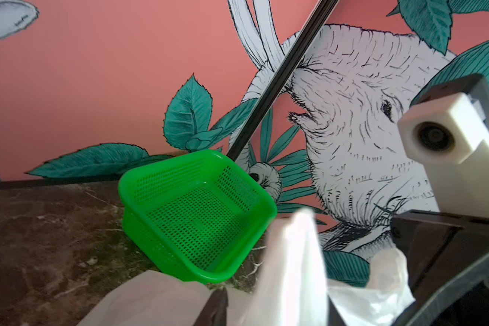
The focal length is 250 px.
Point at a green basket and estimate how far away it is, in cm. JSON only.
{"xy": [200, 212], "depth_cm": 65.3}
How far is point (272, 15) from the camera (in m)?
0.660
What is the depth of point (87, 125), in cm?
49.7
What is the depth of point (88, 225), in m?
0.455
